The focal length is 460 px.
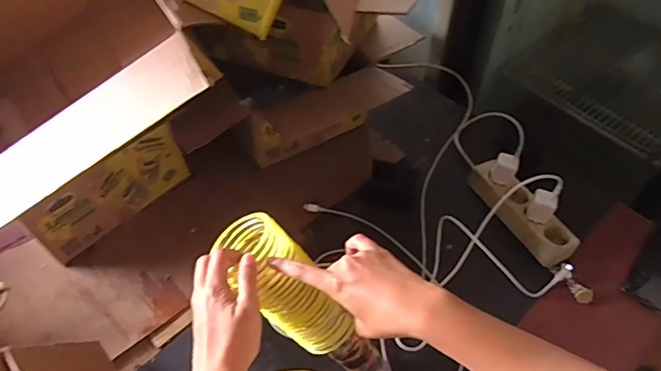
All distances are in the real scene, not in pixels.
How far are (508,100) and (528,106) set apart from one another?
0.164ft

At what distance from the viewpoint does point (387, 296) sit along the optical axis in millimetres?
378

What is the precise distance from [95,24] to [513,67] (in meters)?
0.907

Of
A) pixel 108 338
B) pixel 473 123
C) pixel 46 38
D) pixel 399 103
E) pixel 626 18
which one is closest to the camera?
pixel 108 338

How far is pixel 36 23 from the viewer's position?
2.215 feet

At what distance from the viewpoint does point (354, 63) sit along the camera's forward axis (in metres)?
0.823

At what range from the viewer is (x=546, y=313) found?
0.685 metres

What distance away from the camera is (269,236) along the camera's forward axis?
1.523 ft

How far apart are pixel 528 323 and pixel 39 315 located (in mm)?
714

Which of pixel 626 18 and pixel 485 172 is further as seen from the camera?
pixel 626 18

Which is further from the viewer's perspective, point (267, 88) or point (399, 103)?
point (399, 103)

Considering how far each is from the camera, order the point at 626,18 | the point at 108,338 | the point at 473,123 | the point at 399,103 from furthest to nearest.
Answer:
the point at 626,18 → the point at 399,103 → the point at 473,123 → the point at 108,338

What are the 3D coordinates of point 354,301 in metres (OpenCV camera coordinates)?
(0.021, 0.097, 0.385)

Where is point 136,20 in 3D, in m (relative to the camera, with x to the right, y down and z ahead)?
(-0.286, -0.243, 0.693)

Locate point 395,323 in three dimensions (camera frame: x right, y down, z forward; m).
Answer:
(0.053, 0.112, 0.371)

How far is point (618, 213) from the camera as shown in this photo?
76.8 cm

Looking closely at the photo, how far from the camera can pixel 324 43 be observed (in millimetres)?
706

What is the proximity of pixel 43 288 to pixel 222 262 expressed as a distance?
418 millimetres

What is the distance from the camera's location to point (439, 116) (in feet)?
3.025

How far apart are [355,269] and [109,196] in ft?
1.575

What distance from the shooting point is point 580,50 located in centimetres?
111.1

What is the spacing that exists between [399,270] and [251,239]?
0.169m

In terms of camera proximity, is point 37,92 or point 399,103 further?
point 399,103
